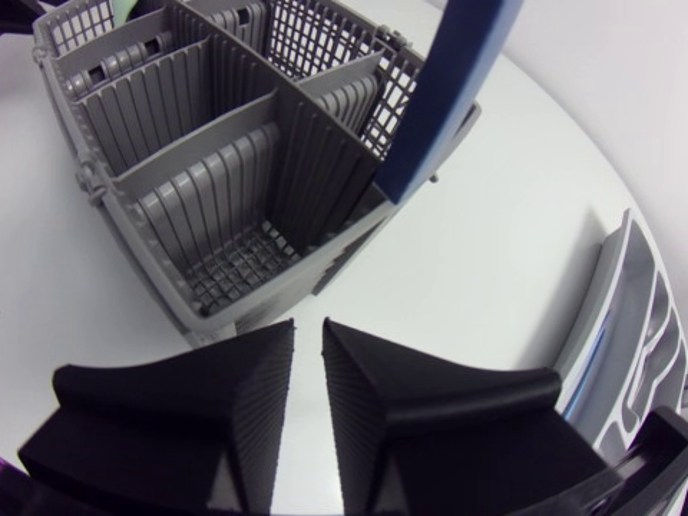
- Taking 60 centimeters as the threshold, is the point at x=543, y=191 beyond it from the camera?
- no
